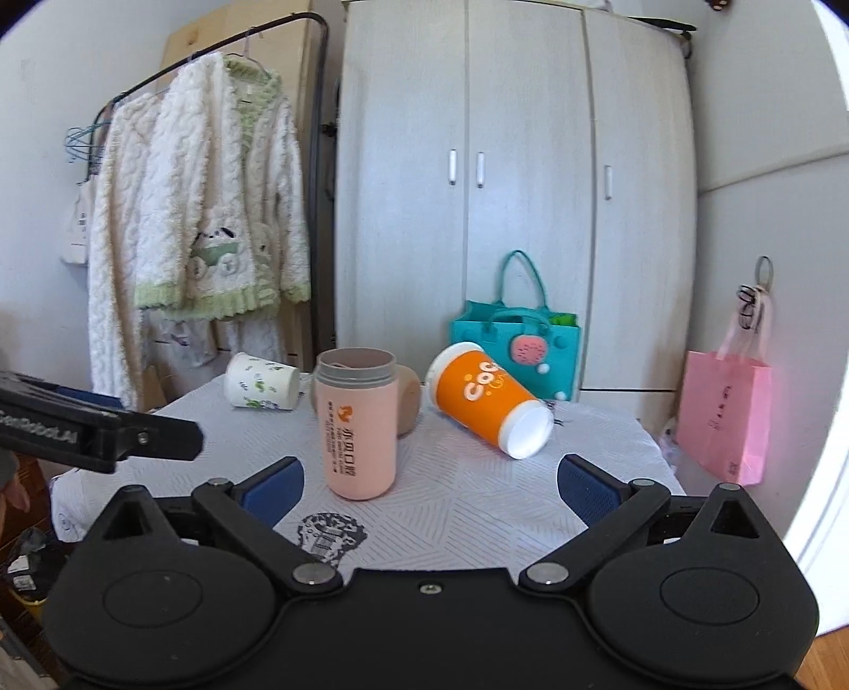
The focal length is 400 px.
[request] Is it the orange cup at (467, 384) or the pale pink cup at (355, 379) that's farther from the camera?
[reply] The orange cup.
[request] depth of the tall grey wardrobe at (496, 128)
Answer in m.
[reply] About 0.902 meters.
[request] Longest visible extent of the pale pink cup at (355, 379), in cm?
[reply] About 11.9 centimeters.
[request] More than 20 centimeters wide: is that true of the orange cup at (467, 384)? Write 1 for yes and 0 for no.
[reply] 0
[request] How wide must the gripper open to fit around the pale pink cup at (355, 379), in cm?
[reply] About 5.8 centimeters.
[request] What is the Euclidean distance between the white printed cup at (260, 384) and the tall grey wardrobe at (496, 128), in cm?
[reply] About 89.2 centimeters.
